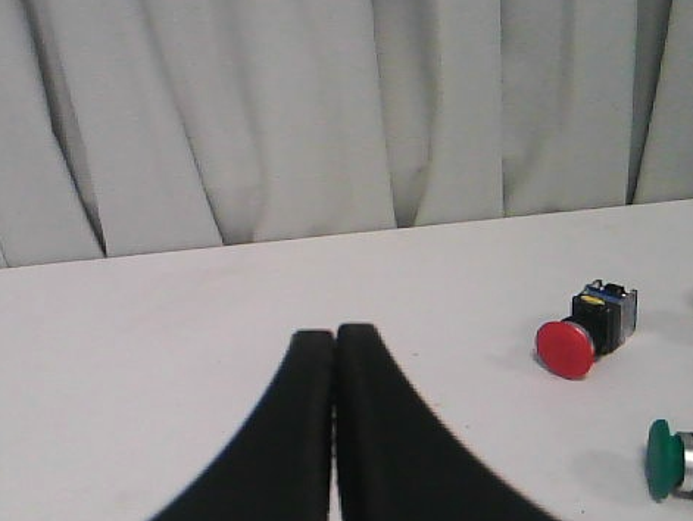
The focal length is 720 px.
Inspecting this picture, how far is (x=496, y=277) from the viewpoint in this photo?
2.058 ft

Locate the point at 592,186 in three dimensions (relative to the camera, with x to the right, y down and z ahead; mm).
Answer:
(242, -73, 707)

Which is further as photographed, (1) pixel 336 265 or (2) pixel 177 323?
(1) pixel 336 265

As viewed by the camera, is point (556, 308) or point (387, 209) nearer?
point (556, 308)

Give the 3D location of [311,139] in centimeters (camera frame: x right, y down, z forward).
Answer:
(-3.3, -11.3, 66.4)

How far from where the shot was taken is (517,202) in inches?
28.67

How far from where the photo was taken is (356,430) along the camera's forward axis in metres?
0.09

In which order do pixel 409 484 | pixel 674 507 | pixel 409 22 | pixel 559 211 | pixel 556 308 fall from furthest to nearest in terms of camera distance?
1. pixel 559 211
2. pixel 409 22
3. pixel 556 308
4. pixel 674 507
5. pixel 409 484

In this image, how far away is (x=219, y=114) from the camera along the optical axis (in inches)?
25.70

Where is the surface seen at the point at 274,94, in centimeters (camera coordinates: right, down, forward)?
(-6.5, -14.9, 64.1)

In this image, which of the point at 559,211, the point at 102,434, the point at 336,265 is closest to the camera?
the point at 102,434

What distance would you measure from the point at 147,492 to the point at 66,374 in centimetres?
15.7

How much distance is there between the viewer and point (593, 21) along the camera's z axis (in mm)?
625

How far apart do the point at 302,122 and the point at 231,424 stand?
29.1 centimetres

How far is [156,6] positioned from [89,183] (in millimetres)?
184

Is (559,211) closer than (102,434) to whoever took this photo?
No

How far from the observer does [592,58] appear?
0.64 metres

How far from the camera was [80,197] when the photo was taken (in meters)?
0.69

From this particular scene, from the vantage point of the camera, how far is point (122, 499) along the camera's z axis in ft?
1.43

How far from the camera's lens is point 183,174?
2.196 feet

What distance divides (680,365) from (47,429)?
430 mm

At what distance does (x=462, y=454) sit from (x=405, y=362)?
44.9 cm

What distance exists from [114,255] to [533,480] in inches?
18.11
